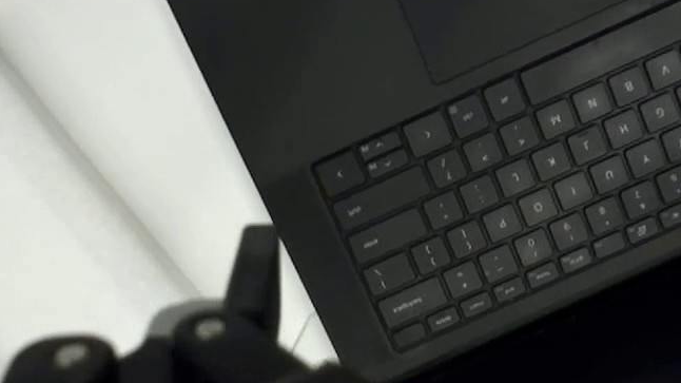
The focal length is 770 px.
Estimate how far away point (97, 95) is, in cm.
35.5
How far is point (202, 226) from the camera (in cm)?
37.2
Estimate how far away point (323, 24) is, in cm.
35.3
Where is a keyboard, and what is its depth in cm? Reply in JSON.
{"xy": [501, 193], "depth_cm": 37.7}
